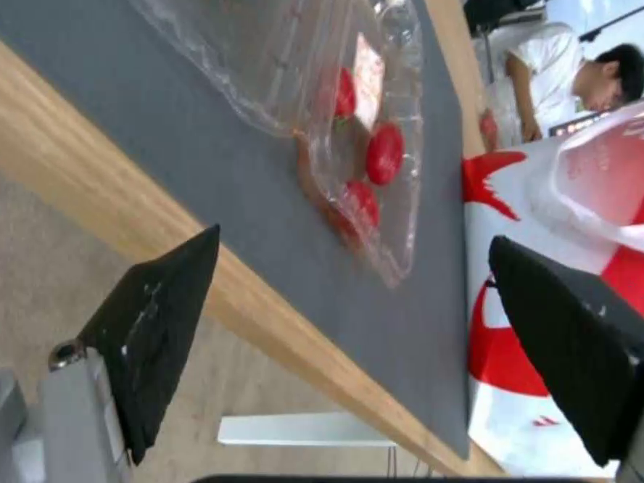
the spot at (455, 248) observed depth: 42 cm
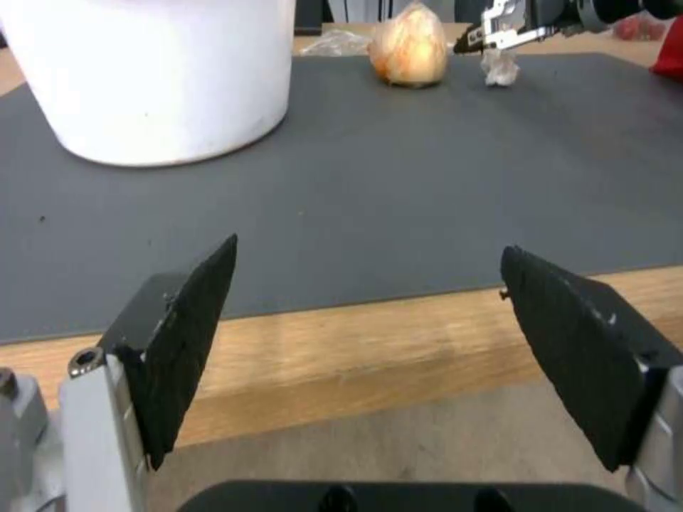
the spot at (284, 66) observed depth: 27 cm
